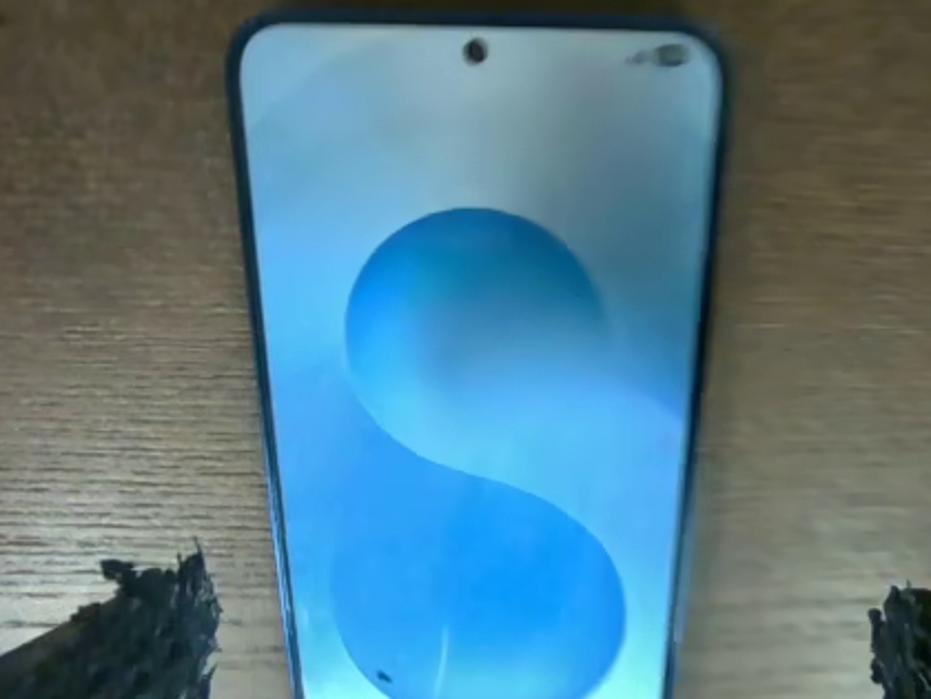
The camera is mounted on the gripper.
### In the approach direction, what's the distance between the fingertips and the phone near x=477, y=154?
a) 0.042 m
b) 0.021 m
a

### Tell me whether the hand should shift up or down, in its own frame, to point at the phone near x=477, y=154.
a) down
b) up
b

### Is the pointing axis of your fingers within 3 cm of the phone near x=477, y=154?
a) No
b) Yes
a

